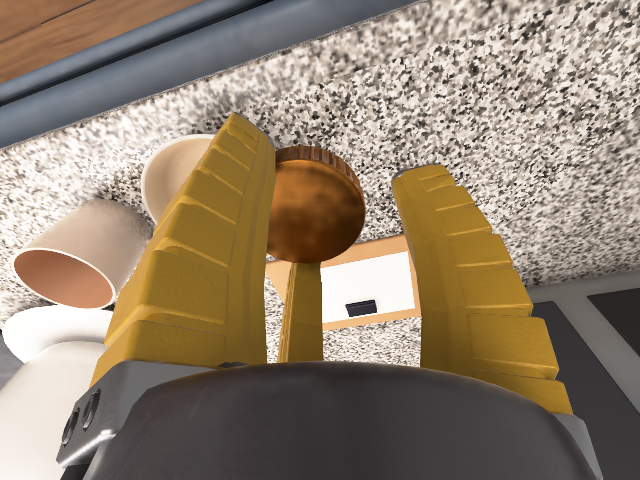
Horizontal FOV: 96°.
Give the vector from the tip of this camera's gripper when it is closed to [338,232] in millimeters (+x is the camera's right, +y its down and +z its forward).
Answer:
(7, 12, 2)

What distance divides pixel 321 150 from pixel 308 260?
5.5 cm

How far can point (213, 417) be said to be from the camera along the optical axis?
2.9 cm

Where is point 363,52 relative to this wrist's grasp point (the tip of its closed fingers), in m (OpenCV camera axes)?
(0.039, -0.162, 0.139)

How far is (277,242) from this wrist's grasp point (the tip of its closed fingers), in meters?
0.03

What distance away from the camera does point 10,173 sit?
35.8 cm

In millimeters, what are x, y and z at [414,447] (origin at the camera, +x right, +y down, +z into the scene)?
(9, 19, 26)

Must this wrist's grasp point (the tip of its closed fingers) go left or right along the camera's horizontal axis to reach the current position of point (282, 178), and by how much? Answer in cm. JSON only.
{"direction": "left", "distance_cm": 1.7}

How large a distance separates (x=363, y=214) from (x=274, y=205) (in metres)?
0.04

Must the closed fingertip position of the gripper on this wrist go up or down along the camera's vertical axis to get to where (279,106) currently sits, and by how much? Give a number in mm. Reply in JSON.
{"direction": "up", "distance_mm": 126}

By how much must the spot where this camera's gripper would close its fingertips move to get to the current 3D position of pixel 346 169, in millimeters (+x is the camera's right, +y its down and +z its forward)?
(10, -15, -10)

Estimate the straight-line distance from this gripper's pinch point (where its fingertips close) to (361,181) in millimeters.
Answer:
238

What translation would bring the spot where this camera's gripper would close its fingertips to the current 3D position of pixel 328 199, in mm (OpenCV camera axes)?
(2, -2, -9)

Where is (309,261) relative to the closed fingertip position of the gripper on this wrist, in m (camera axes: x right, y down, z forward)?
(-0.007, 0.026, 0.014)

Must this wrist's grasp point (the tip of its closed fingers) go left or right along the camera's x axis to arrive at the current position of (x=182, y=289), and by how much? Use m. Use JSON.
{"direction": "left", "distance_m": 0.026}

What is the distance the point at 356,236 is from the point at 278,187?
0.04m

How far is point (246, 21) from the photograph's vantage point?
0.31 meters

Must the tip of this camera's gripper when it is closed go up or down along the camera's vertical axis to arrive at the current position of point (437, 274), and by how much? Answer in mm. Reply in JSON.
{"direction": "down", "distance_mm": 25}

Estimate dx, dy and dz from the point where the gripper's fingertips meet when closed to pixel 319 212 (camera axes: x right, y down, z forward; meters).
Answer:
(-0.002, 0.003, -0.005)

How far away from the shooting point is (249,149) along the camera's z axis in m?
0.10
